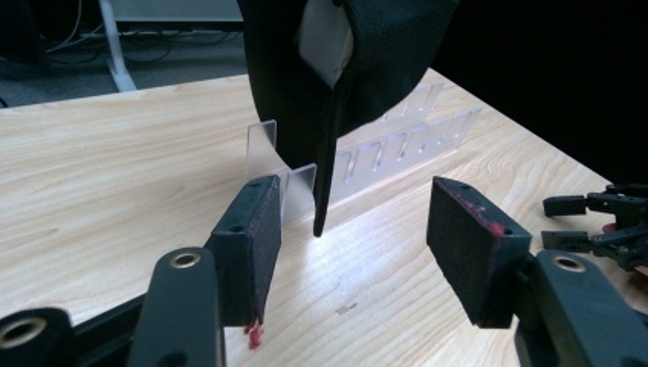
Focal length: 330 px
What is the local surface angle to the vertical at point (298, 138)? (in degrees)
6°

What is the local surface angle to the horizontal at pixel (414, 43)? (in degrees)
81°

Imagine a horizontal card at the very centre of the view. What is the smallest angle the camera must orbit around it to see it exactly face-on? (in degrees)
47°

